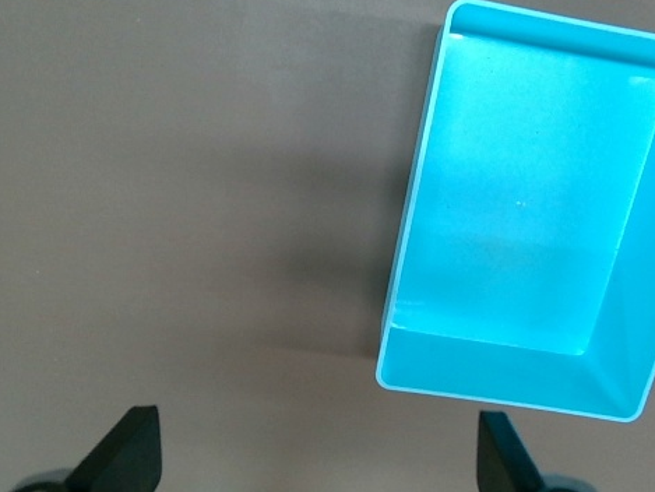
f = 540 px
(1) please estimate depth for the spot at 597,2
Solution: 17.8 inches
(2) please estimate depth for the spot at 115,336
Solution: 22.5 inches
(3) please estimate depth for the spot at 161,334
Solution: 22.4 inches
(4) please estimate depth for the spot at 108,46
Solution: 19.1 inches
